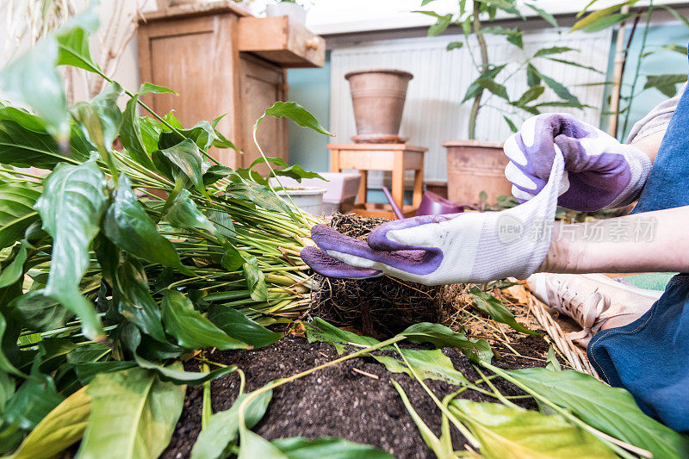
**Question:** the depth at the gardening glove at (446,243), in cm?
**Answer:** 41 centimeters

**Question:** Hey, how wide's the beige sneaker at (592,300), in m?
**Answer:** 0.10 meters

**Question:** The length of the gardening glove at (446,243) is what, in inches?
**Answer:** 9 inches

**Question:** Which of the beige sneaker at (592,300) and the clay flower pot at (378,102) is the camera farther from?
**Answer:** the clay flower pot

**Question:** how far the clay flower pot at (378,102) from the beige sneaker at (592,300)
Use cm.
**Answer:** 87 centimeters

